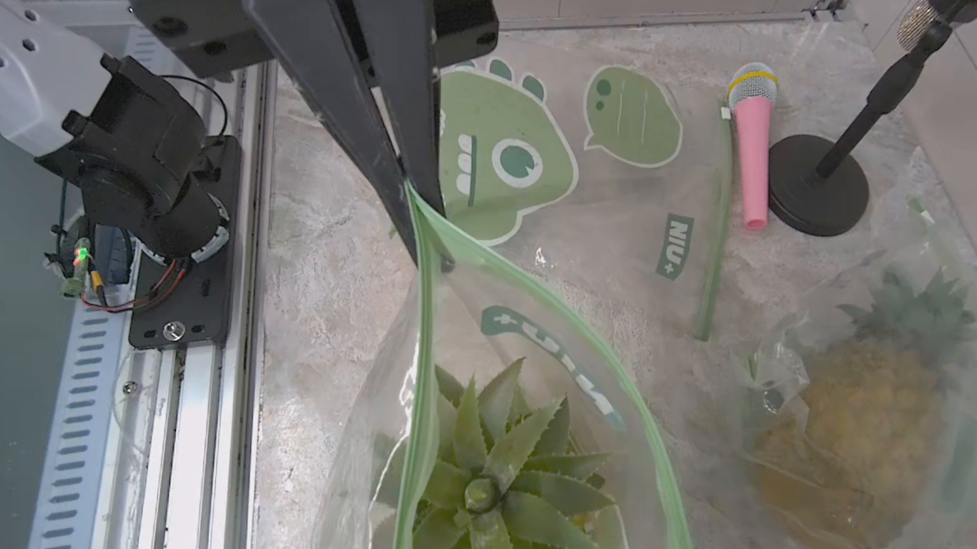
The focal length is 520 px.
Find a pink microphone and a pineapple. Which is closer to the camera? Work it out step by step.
Pink microphone: at (753, 90), depth: about 56.4 cm
Pineapple: at (846, 469), depth: about 33.9 cm
Comparison: 33.9 < 56.4
Closer to the camera: pineapple
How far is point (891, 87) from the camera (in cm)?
43.9
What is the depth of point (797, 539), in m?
0.424
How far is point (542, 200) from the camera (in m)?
0.471
